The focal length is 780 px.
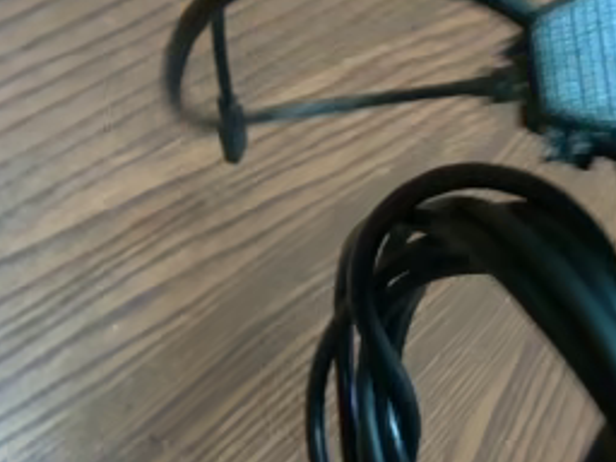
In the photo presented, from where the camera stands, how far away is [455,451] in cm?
32.3

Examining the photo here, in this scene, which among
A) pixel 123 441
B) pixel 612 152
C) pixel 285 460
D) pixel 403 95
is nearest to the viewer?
pixel 612 152

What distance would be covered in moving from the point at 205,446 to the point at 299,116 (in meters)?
0.15

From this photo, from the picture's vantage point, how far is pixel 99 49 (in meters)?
0.30

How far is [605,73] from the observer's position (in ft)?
0.34

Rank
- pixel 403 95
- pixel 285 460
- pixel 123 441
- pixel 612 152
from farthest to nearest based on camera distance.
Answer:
pixel 403 95
pixel 285 460
pixel 123 441
pixel 612 152

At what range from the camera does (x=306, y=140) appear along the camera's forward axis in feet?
1.13

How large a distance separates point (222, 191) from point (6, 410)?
4.43 inches

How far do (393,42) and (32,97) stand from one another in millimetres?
194

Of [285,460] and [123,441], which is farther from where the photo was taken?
[285,460]

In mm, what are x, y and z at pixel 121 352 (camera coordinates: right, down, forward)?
(-59, 39, 260)

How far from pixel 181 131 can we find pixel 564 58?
0.22 metres

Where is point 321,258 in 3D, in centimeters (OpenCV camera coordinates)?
(0.6, 1.1, 32.2)

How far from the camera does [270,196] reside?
0.32 meters

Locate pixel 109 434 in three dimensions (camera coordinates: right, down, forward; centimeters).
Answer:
(-6.0, 6.2, 24.7)

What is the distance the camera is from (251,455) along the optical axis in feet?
0.89

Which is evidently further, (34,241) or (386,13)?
(386,13)

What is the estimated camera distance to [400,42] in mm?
410

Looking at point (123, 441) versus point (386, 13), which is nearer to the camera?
point (123, 441)

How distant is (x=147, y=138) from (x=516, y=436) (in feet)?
0.68

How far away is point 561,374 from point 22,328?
25.7 centimetres

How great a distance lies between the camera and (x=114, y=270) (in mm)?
270

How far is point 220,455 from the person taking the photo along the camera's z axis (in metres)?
0.27
